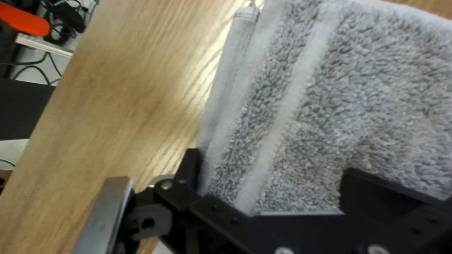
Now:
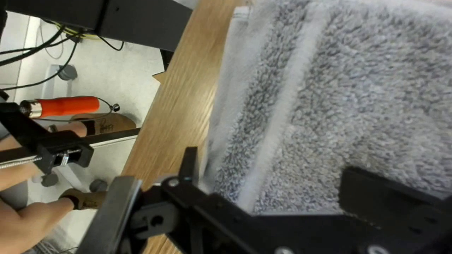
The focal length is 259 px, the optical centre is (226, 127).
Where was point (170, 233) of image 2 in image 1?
on the gripper
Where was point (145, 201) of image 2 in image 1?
on the gripper
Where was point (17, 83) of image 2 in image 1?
out of view
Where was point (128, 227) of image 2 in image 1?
on the gripper
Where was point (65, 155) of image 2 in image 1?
out of view
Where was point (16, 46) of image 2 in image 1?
out of view
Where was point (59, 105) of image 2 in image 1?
out of view
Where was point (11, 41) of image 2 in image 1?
out of view
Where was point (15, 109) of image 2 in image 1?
out of view
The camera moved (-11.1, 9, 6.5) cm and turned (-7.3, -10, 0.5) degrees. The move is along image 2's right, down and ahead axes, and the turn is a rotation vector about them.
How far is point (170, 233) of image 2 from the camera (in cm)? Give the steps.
In image 1: it moves with the camera, so can't triangulate
Depth by eye ≈ 11.4 cm
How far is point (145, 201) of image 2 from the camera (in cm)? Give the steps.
In image 1: it moves with the camera, so can't triangulate
Depth by eye ≈ 10.9 cm
